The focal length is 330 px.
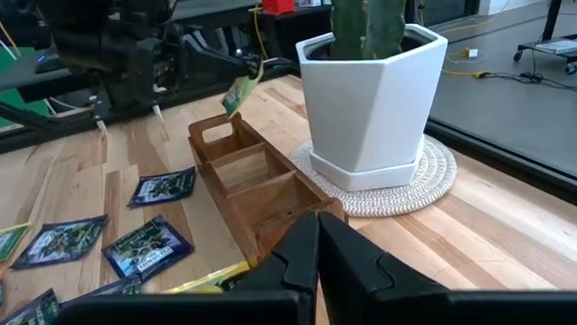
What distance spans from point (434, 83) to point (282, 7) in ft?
7.519

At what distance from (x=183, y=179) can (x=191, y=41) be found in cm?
16.8

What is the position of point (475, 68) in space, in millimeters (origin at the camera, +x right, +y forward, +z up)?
(1886, 3243, 940)

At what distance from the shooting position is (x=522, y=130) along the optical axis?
213.6 cm

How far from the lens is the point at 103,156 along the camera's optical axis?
0.521 metres

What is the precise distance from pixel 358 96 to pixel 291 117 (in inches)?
11.12

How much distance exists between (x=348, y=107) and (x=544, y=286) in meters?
0.198

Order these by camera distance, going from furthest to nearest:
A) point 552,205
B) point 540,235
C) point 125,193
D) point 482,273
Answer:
point 125,193 > point 552,205 > point 540,235 > point 482,273

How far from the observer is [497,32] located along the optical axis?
14.072 feet

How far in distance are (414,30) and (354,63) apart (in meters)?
0.098

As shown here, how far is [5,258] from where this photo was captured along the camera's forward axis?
335mm

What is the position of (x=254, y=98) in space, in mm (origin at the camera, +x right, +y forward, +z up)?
(-68, 663, 130)

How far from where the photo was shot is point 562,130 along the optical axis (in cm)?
206.4

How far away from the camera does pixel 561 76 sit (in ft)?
9.107

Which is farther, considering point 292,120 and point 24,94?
point 24,94

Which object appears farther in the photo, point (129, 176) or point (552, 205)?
point (129, 176)

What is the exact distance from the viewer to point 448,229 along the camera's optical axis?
0.285m

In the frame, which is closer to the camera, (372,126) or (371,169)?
(372,126)

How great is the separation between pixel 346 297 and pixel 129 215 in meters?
0.361

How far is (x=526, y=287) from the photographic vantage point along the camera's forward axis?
227 mm

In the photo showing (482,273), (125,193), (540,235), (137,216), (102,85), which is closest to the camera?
(482,273)

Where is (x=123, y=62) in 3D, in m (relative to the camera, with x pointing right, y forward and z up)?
(-0.178, 0.351, 0.107)

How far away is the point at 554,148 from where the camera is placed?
75.18 inches
